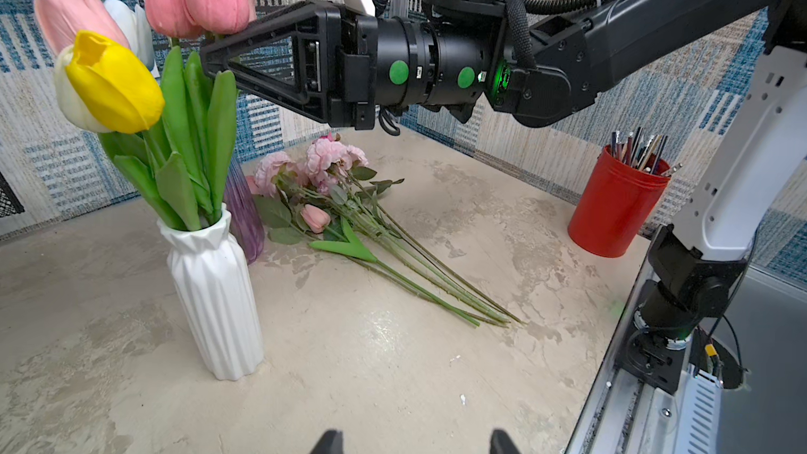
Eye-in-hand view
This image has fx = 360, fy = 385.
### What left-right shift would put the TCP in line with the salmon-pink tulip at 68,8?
Left: 18.0 cm.

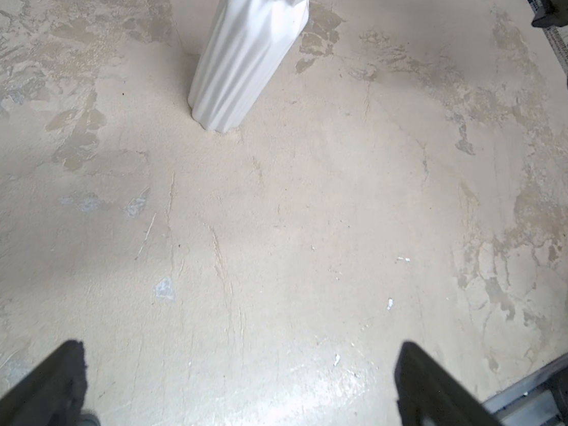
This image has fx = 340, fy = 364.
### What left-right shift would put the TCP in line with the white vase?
Right: 1.1 cm.

